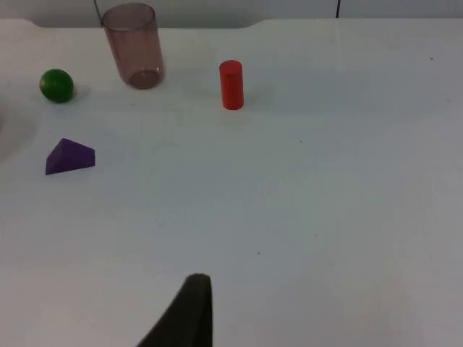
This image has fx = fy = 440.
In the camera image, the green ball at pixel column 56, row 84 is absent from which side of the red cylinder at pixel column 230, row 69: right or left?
Right
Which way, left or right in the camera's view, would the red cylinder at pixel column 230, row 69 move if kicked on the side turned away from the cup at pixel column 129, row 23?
Left
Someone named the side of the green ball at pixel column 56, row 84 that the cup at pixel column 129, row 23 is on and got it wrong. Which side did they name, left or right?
Left
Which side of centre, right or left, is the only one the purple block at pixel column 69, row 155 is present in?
Left
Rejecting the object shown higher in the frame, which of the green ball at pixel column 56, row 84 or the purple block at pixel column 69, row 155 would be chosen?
The purple block
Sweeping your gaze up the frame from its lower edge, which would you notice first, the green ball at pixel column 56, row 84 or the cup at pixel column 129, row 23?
The green ball
